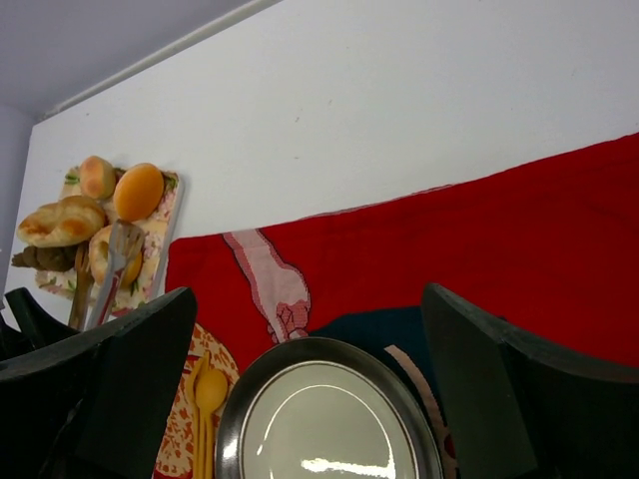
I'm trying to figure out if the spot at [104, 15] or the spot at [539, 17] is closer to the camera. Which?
spot at [539, 17]

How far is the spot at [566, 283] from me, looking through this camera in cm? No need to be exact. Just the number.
30

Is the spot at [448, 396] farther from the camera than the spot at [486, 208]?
No

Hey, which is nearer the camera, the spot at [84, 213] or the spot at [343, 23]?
spot at [343, 23]

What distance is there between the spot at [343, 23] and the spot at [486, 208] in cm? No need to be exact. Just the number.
30

